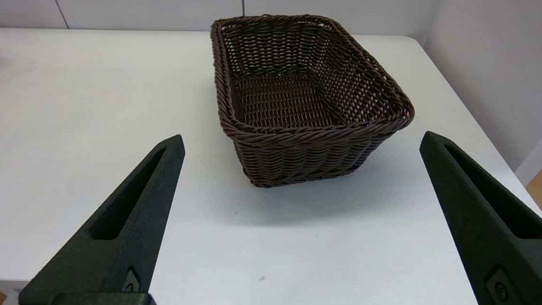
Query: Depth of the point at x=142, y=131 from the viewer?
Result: 45.7 cm
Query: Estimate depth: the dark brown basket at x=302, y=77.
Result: 56.2 cm
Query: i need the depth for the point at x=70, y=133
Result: 45.2 cm
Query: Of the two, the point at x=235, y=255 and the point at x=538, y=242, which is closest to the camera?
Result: the point at x=538, y=242
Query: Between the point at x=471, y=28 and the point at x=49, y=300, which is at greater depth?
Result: the point at x=471, y=28
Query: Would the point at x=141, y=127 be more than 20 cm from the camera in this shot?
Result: yes
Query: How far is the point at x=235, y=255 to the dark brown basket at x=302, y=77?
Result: 36.1 cm
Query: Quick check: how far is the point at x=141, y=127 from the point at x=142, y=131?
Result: 0.9 cm
